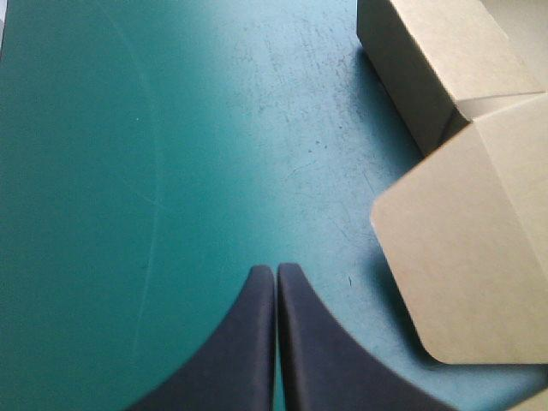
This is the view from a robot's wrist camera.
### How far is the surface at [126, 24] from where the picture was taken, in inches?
22.6

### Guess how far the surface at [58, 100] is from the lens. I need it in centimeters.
52.6

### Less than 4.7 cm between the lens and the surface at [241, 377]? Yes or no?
No

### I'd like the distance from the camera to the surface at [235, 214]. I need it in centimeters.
41.7

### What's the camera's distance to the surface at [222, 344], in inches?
3.1

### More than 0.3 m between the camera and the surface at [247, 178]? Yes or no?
Yes

